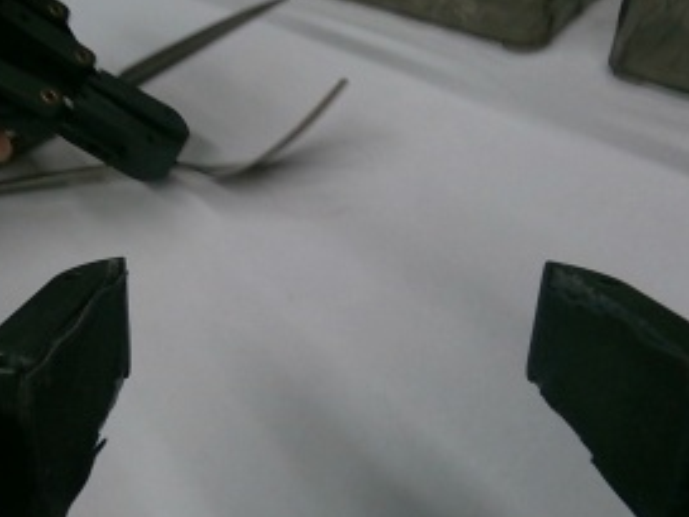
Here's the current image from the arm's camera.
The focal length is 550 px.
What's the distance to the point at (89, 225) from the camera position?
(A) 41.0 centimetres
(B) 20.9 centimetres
B
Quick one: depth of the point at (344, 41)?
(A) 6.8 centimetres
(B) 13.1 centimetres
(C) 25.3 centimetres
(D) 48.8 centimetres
C
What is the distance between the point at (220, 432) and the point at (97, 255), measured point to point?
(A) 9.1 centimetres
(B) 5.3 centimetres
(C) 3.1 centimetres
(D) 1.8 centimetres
A
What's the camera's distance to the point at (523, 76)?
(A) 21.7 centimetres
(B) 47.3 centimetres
A
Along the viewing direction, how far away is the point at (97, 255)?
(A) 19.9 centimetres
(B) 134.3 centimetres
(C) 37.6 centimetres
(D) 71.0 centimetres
A
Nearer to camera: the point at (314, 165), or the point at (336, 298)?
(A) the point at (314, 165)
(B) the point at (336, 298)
B
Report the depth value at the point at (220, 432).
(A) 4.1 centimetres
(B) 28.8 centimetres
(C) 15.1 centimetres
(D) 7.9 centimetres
C
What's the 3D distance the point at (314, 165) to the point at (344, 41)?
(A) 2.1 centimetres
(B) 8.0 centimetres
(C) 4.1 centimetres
B
